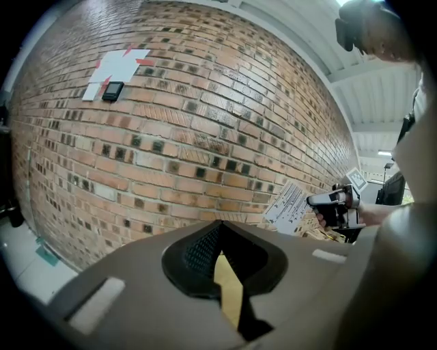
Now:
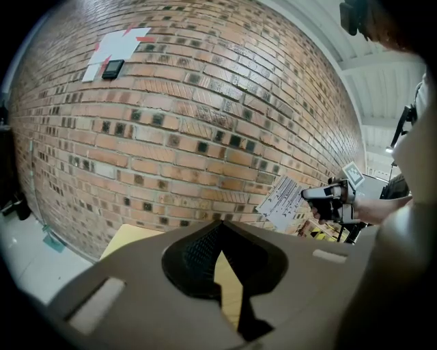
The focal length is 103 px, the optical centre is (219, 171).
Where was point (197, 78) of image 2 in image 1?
[195, 106]
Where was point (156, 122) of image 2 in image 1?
[156, 149]
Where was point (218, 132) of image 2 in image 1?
[215, 158]
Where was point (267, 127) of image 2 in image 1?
[261, 150]
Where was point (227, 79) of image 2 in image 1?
[223, 106]
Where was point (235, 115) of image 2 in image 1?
[231, 141]
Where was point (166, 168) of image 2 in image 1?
[166, 193]
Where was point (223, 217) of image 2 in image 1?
hidden
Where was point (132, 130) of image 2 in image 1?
[133, 155]
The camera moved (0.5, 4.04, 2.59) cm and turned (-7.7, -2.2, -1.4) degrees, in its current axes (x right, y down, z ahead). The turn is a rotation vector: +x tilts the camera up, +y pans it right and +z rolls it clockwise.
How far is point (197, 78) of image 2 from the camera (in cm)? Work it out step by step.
Same point in image 1: (195, 106)
Lens distortion: too large to triangulate
Depth ~ 30.6 cm
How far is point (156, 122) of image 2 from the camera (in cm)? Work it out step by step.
Same point in image 1: (156, 149)
Lens distortion: too large to triangulate
Depth ~ 31.7 cm
